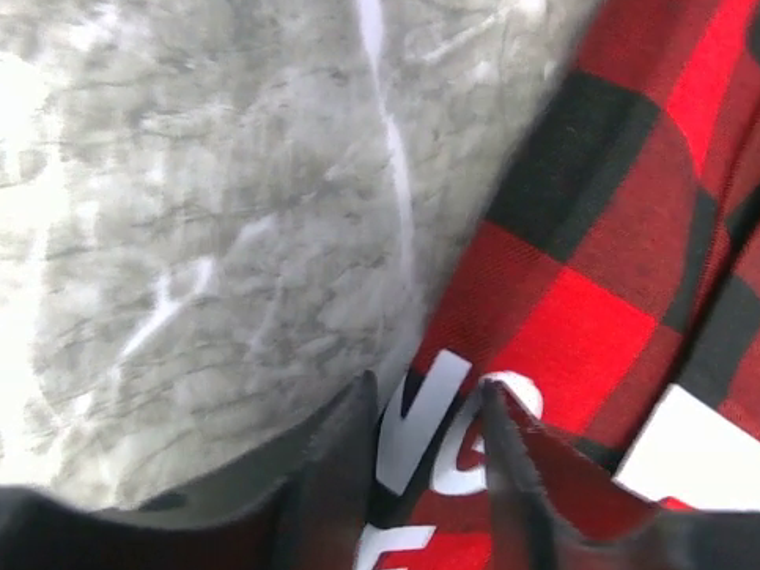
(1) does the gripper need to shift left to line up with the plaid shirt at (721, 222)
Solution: No
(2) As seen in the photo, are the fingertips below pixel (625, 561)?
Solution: No
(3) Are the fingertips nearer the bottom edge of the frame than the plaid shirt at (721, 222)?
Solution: Yes
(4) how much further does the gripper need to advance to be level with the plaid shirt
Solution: 4 cm
